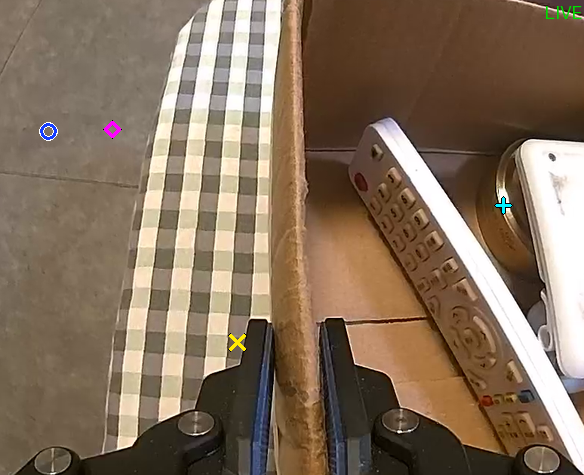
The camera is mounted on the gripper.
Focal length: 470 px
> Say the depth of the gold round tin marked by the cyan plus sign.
19.6 cm
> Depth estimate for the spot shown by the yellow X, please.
20.1 cm
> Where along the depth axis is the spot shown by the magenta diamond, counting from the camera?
81.0 cm
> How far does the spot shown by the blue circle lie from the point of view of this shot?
79.9 cm
